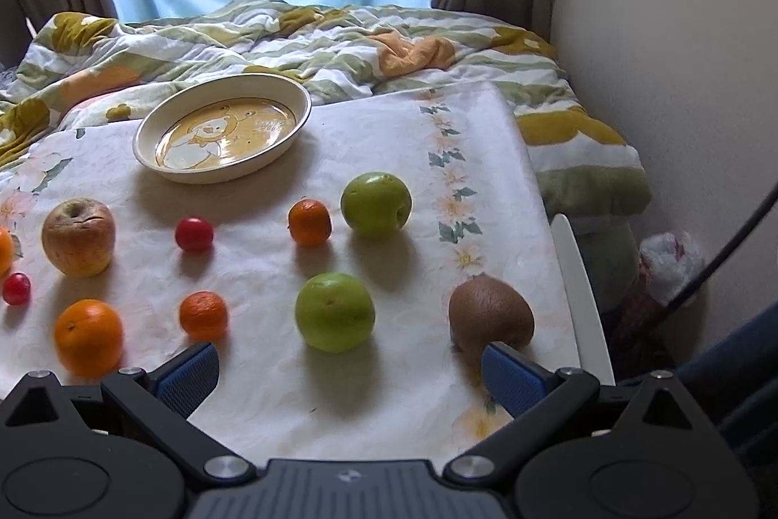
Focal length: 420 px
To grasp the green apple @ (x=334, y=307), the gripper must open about 48 millimetres.
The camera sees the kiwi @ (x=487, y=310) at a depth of 246 millimetres.
